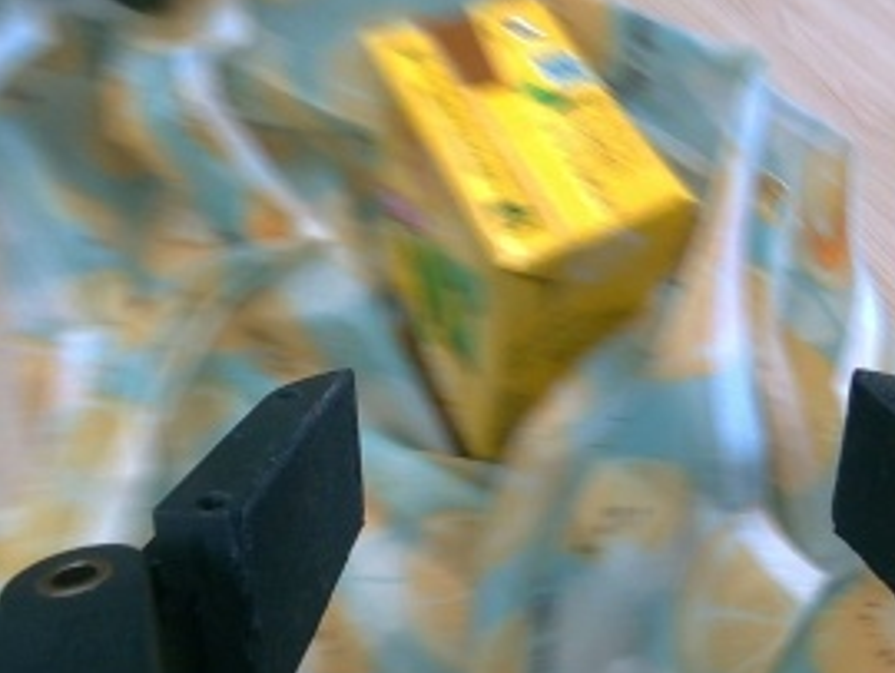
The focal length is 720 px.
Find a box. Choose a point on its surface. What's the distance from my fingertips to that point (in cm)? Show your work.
Where the fingertips would meet: at (596, 409), depth: about 11.2 cm
Box: at (538, 207), depth: about 12.8 cm
Ahead = object depth - fingertip depth = 12.8 - 11.2 = 1.6 cm
Right of the fingertips: about -0.9 cm
Down from the fingertips: about -3.5 cm
Straight-line distance = sqrt(ahead^2 + right^2 + down^2) = sqrt(1.6^2 + (-0.9)^2 + (-3.5)^2) = 4.0 cm
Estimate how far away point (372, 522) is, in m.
0.193
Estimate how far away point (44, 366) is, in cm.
21.3
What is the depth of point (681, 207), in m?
0.136
